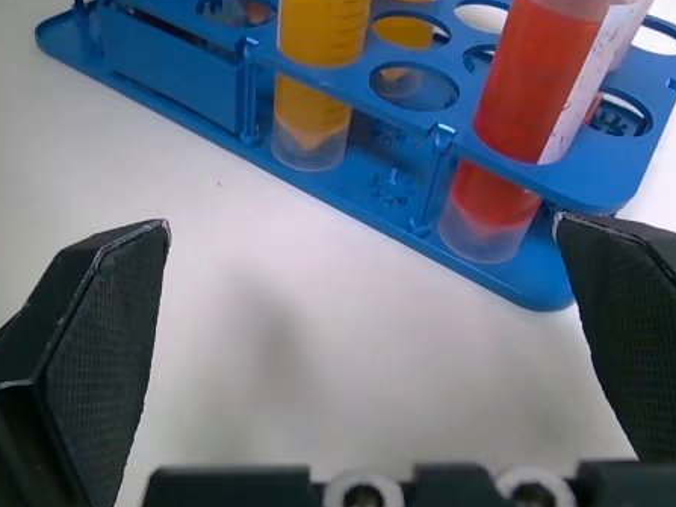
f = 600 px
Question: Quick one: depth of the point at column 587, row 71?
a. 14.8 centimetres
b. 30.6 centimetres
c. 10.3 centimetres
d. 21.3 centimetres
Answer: a

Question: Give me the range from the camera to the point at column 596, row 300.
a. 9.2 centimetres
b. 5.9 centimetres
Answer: a

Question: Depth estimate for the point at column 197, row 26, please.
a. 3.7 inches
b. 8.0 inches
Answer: b

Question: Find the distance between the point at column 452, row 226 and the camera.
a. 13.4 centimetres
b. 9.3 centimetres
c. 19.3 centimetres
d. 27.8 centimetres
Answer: c

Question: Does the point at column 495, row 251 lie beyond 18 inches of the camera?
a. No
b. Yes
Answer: a

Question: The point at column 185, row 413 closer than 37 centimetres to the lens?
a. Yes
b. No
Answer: a

